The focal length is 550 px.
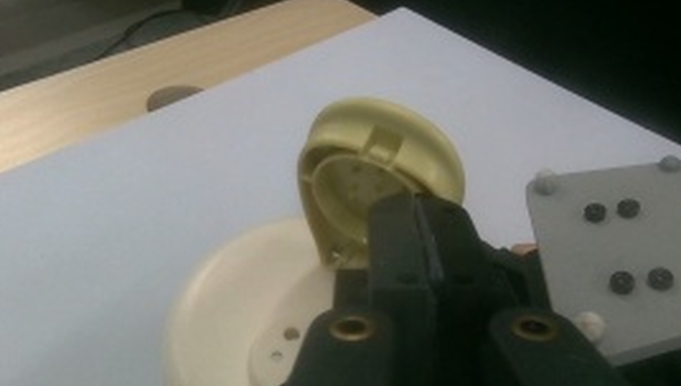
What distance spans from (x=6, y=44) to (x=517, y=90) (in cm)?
151.9

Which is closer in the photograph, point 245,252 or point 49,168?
point 245,252

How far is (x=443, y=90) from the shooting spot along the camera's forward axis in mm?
447

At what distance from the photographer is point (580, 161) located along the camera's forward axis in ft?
1.324

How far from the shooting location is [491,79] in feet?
1.543

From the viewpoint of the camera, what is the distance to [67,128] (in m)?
0.384

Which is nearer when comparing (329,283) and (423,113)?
(329,283)

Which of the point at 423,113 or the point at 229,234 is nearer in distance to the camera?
the point at 229,234

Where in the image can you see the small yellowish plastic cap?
[382, 176]

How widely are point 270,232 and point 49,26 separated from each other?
1735mm

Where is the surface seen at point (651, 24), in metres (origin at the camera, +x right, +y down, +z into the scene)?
(0.319, -0.173, 0.556)

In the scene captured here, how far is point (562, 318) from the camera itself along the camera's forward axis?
0.072 m

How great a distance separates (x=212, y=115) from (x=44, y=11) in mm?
1581

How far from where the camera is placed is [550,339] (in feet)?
0.222

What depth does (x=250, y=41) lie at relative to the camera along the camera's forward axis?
503 millimetres

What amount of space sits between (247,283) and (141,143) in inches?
9.38

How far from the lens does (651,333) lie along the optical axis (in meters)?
0.079

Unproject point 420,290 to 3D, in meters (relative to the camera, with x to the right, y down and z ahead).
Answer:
(0.011, 0.014, 0.077)
